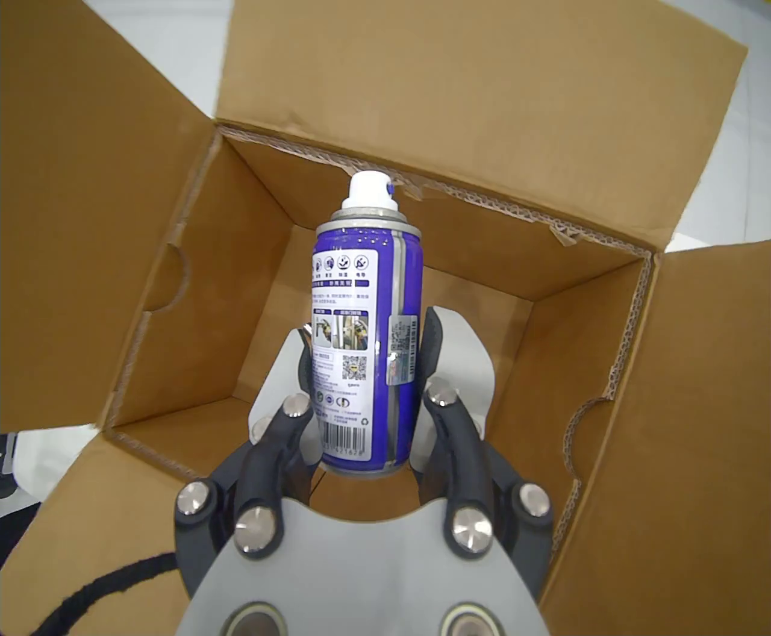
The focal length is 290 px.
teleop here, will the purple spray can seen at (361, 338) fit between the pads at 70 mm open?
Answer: Yes
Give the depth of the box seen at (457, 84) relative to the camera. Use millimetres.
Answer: 155 mm
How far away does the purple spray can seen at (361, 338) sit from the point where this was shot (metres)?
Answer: 0.097 m
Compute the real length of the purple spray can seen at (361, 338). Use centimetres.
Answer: 11.0 cm
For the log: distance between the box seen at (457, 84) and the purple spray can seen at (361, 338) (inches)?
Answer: 6.4 in
